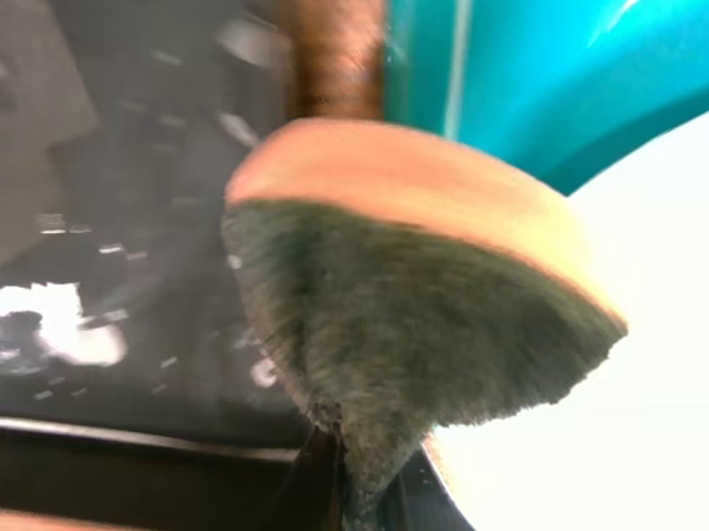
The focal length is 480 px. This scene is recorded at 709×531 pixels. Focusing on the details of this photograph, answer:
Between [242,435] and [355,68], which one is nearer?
[355,68]

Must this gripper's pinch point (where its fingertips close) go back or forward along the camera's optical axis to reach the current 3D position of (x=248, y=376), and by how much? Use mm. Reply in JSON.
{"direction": "forward", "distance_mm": 69}

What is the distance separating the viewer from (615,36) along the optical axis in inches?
3.86

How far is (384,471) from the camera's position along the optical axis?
6.9cm

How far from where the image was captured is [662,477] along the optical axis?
15.3 cm

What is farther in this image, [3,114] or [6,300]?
[6,300]

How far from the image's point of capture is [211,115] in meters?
0.122

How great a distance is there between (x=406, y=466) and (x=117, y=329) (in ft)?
0.435

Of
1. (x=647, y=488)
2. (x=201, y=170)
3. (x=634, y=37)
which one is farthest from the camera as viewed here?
(x=647, y=488)

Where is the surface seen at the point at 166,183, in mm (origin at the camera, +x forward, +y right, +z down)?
(134, -52, -23)

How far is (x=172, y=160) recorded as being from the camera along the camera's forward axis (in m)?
0.130

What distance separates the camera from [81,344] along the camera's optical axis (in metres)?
0.174

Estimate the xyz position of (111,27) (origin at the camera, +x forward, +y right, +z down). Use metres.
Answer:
(0.116, -0.059, -0.058)

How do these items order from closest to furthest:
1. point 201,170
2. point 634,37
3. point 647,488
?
point 634,37 → point 201,170 → point 647,488

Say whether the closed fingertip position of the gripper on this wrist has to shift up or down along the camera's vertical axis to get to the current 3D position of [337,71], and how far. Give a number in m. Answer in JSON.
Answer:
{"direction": "up", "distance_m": 0.079}

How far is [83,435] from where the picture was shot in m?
0.197

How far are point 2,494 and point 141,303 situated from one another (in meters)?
0.096

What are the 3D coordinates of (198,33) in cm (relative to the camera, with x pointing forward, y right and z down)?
(11.3, -3.6, -5.5)

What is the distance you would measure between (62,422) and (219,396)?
8.0cm

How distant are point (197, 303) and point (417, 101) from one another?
0.301ft

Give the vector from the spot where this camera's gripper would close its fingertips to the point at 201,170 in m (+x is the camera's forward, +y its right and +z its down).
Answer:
(0.035, -0.042, -0.060)

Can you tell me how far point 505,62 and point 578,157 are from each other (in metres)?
0.028

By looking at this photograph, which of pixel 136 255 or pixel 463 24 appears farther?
pixel 136 255

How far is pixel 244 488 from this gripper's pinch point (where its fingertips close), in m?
0.098

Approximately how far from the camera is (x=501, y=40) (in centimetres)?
10.2

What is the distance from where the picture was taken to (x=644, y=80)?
4.00 inches

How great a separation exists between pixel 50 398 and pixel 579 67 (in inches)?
8.56
